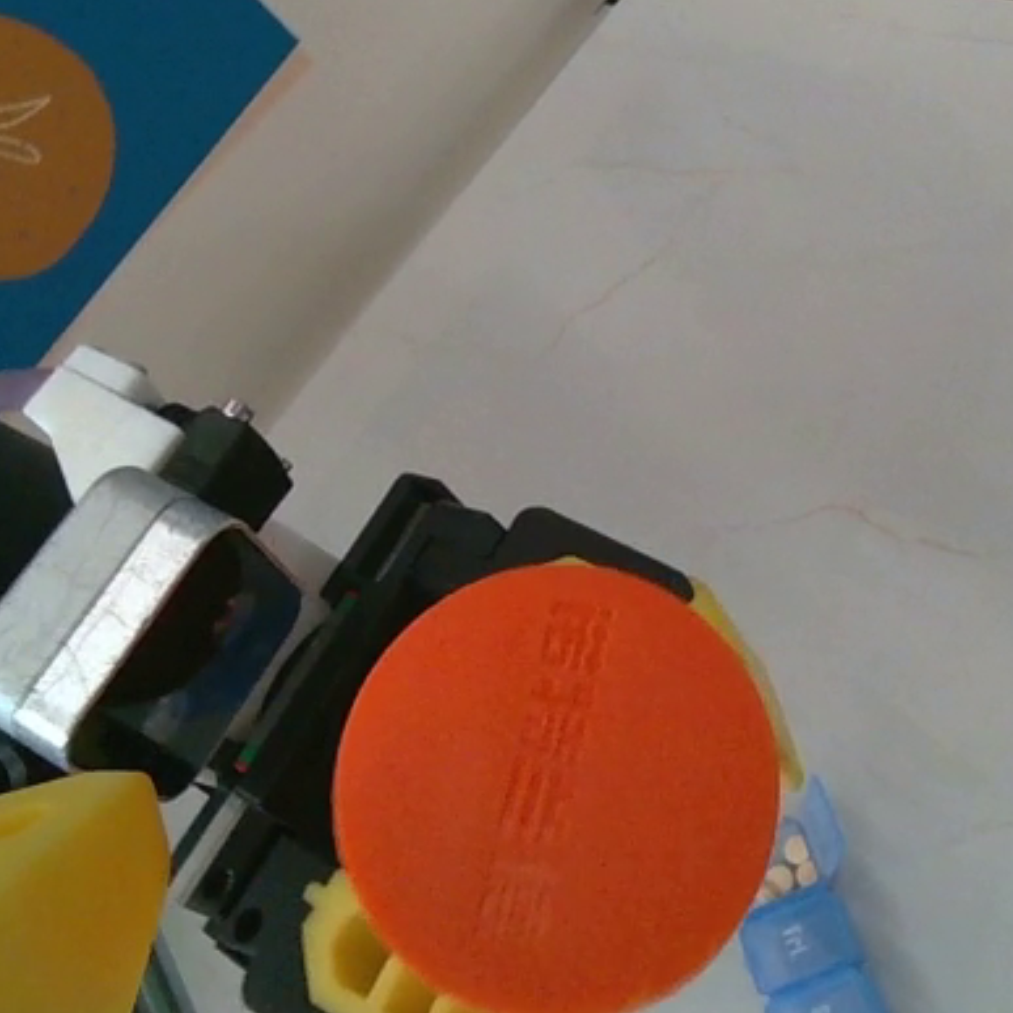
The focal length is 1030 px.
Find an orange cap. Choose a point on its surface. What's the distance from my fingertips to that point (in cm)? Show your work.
Where the fingertips would meet: at (606, 826), depth ≈ 9.4 cm
Orange cap: at (558, 760), depth ≈ 11.3 cm
Forward = object depth − fingertip depth = 11.3 − 9.4 = 1.9 cm
Right of the fingertips ≈ -0.5 cm
Down from the fingertips ≈ -0.1 cm
Total distance = √(forward² + right² + down²) = √(1.9² + (-0.5)² + (-0.1)²) = 2.0 cm
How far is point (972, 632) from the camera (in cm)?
42.0
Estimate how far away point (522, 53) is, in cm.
81.8
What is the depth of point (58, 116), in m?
0.638
